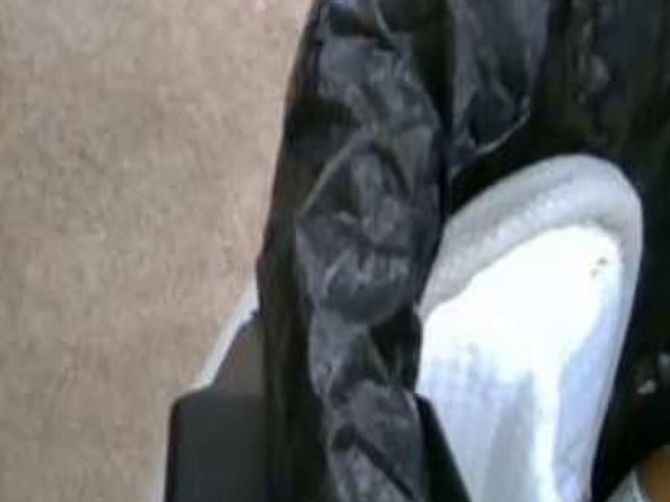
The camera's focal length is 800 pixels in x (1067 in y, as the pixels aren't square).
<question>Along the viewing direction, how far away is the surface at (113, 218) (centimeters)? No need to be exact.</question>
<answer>56 centimeters</answer>
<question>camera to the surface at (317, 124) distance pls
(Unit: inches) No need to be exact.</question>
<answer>5 inches</answer>
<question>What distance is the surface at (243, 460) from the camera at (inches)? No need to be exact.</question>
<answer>4 inches</answer>
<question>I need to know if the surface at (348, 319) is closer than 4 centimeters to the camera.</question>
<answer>no</answer>
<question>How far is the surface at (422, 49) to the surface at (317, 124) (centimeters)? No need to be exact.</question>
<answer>2 centimeters</answer>
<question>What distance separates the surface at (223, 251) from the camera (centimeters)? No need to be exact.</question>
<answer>59 centimeters</answer>
